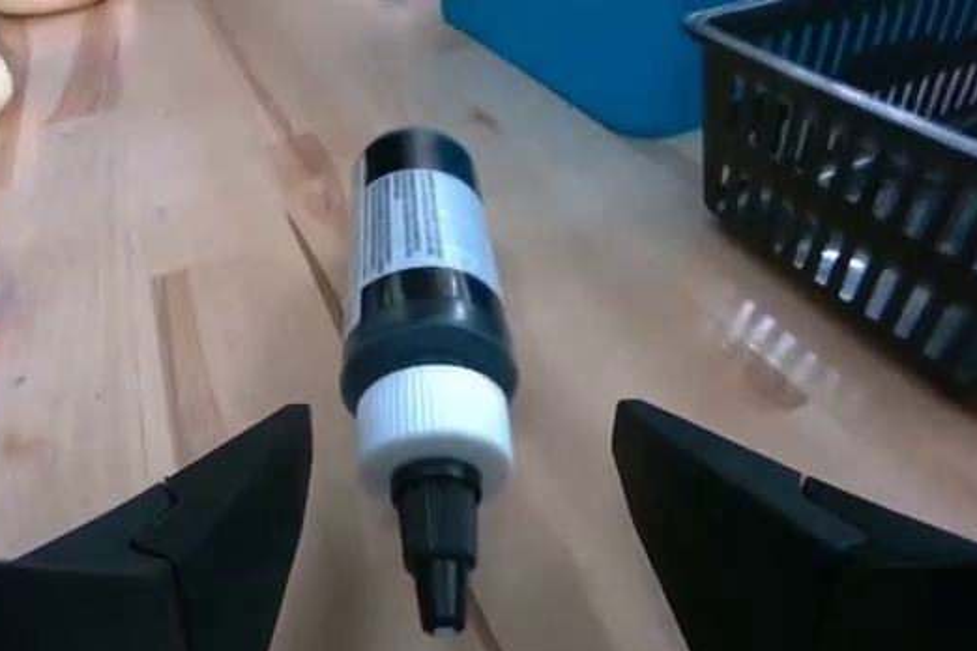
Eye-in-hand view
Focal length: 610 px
[INFO] the black basket at x=861, y=131 approach-axis distance ahead of gripper: 29 mm
[INFO] the small bottle at x=429, y=376 lateral position vs fingertips: 9 mm to the left
[INFO] lateral gap from the fingertips to the black basket at x=861, y=131: 76 mm to the right
[INFO] gripper-frame up/down to the black basket at x=861, y=131: 51 mm up
